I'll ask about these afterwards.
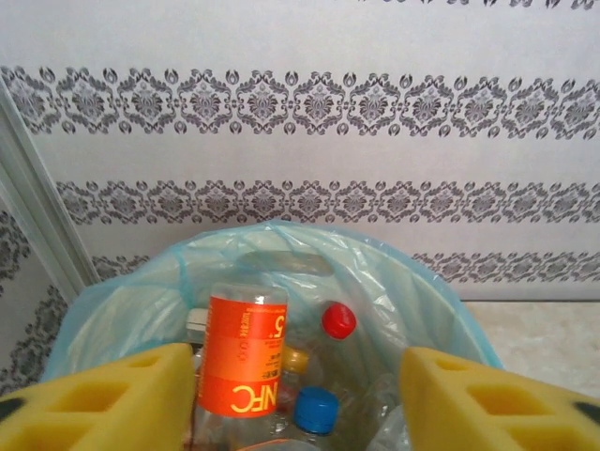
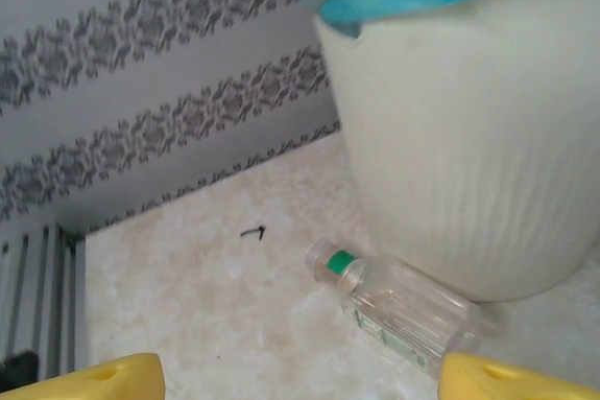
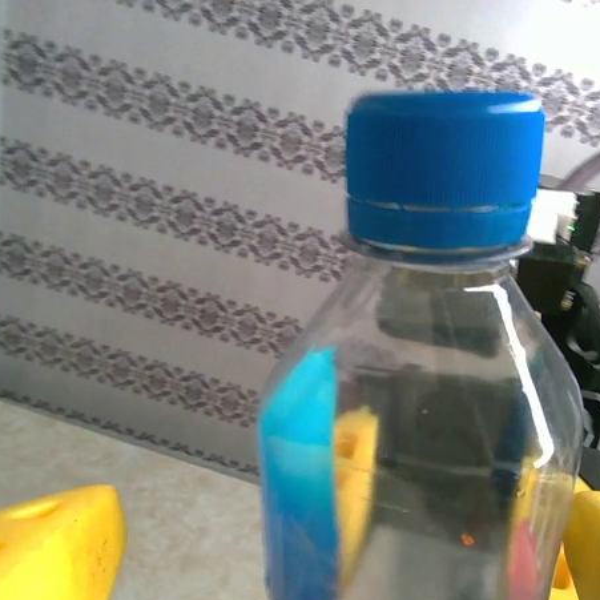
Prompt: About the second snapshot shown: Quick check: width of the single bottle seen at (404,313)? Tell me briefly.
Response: My estimate is 66 mm.

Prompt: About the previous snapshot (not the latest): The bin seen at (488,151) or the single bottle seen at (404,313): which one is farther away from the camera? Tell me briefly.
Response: That would be the single bottle.

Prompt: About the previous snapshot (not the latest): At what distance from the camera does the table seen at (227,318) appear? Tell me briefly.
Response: Depth: 417 mm.

